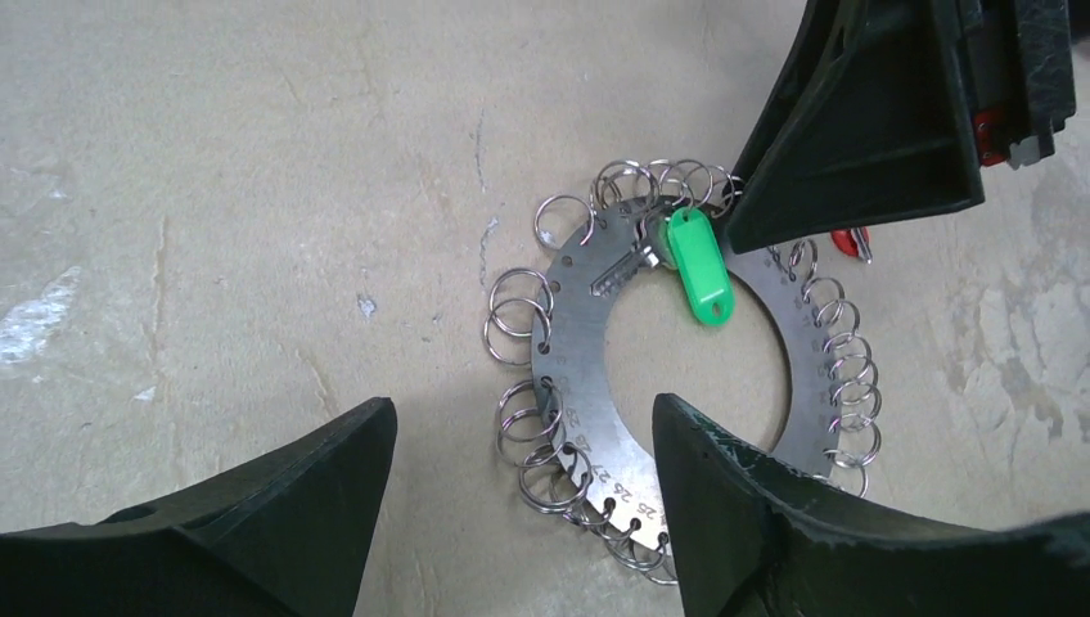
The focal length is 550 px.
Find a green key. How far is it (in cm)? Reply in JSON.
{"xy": [690, 237], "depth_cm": 21.6}
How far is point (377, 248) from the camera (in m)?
0.186
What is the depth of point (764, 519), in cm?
7.4
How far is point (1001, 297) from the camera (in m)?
0.299
